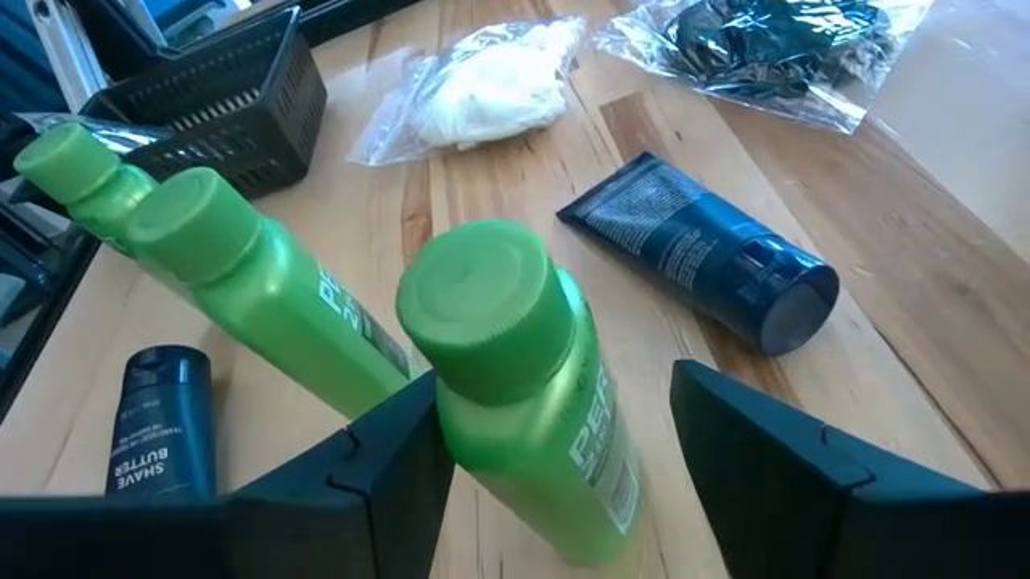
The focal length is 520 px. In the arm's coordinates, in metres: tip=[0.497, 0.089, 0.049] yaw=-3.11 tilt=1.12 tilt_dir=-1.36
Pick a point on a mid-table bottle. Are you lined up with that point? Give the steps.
Mid-table bottle: at (531, 401)
Going straight down, the gripper lands at: (576, 378)
Error right in the image ≈ 0.001 m
Error up in the image ≈ -0.021 m
Image right, in the arm's axes = (cos(yaw), sin(yaw)) = (cos(-3.11), sin(-3.11)) = (-1.000, -0.032)
Image up, in the arm's axes = (-sin(yaw), cos(yaw)) = (0.032, -1.000)
Move = error right × image right + error up × image up = 0.001 × (-1.000, -0.032) + (-0.021) × (0.032, -1.000) = (-0.002, 0.021) m
Goal = tip + move = (0.497, 0.089) + (-0.002, 0.021) = (0.495, 0.110) m
Length of the move = √((-0.002)² + 0.021²) = 0.021 m
Lined up (within 0.02 m)? 0.021 ≥ 0.02, so no
